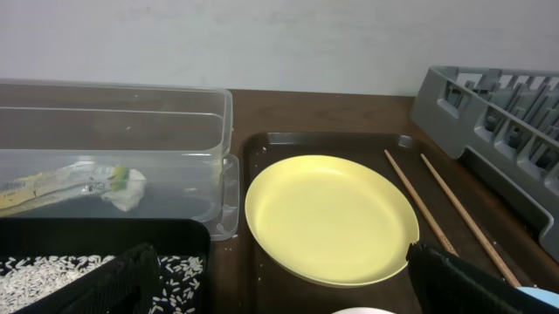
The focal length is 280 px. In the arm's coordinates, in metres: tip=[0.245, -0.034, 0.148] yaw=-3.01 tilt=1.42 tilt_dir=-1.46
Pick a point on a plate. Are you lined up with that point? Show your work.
Plate: at (331, 216)
Going straight down, the gripper lands: below the picture
Error right in the picture ≈ 0.075 m
Error up in the picture ≈ 0.166 m
Picture right, in the arm's axes = (cos(yaw), sin(yaw)) = (cos(-3.01), sin(-3.01)) = (-0.991, -0.131)
Picture up, in the arm's axes = (-sin(yaw), cos(yaw)) = (0.131, -0.991)
Move = error right · picture right + error up · picture up = 0.075 · (-0.991, -0.131) + 0.166 · (0.131, -0.991) = (-0.053, -0.174) m
Target = tip + move = (0.245, -0.034) + (-0.053, -0.174) = (0.192, -0.208) m
Distance to move = √((-0.053)² + (-0.174)²) = 0.182 m
Lined up (within 0.02 m)? 0.182 ≥ 0.02, so no
